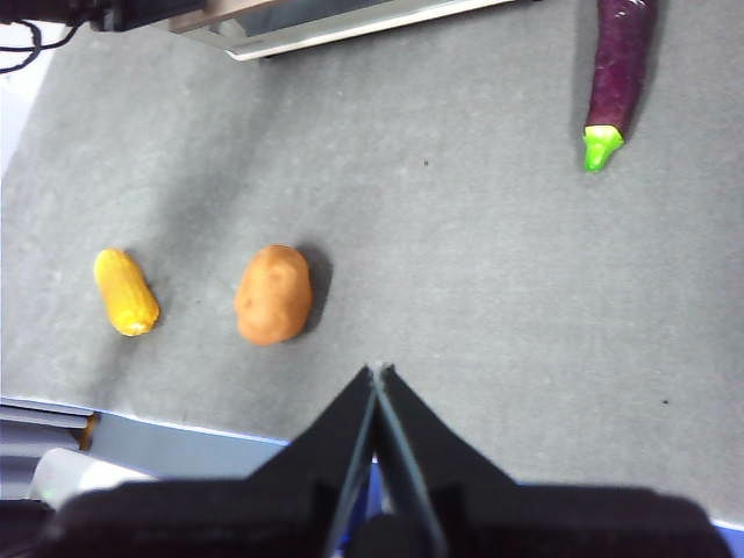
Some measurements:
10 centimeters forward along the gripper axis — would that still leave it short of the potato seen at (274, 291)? Yep.
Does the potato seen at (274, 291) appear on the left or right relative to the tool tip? left
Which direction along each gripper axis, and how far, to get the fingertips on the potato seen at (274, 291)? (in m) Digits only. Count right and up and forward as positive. (-0.088, -0.098, 0.290)
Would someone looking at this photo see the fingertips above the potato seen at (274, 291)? Nope.
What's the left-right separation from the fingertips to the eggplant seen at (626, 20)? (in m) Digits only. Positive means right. 0.177
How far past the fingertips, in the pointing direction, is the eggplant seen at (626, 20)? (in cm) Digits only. 30.4
